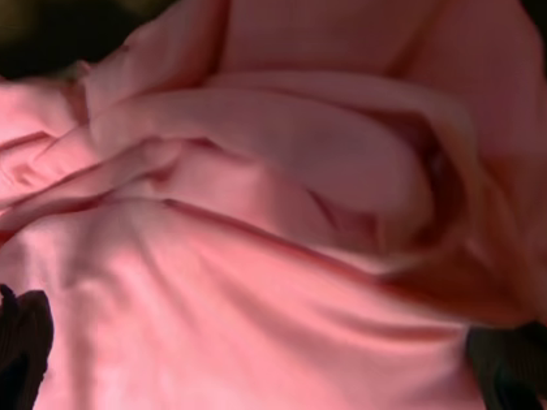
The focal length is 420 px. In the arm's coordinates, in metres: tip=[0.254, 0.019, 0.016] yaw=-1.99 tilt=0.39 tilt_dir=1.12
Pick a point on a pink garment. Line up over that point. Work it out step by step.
Pink garment: pixel (278, 203)
Spot straight below the gripper: (273, 304)
Error right in the image ≈ 0.000 m
Error up in the image ≈ 0.026 m
Image right, in the arm's axes = (cos(yaw), sin(yaw)) = (cos(-1.99), sin(-1.99)) = (-0.407, -0.913)
Image up, in the arm's axes = (-sin(yaw), cos(yaw)) = (0.913, -0.407)
Move = error right × image right + error up × image up = 0.000 × (-0.407, -0.913) + 0.026 × (0.913, -0.407) = (0.024, -0.011) m
Goal = tip + move = (0.254, 0.019) + (0.024, -0.011) = (0.278, 0.008) m
Length of the move = √(0.024² + (-0.011)²) = 0.026 m
Lined up already (within 0.02 m)? 0.026 ≥ 0.02, so no
